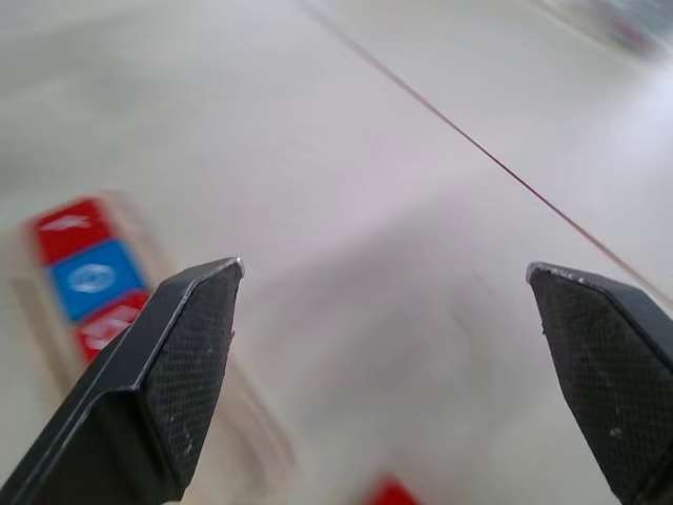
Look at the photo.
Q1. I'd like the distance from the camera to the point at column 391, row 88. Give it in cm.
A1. Around 26.3 cm.

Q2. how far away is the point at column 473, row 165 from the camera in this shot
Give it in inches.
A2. Close to 8.9 in.

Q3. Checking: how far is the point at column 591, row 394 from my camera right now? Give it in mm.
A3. It's about 76 mm away.

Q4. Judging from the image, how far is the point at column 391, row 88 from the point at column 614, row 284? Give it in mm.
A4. It's about 217 mm.

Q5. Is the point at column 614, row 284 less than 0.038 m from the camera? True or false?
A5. False

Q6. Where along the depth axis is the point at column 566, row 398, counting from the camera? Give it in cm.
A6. That's 8.7 cm.

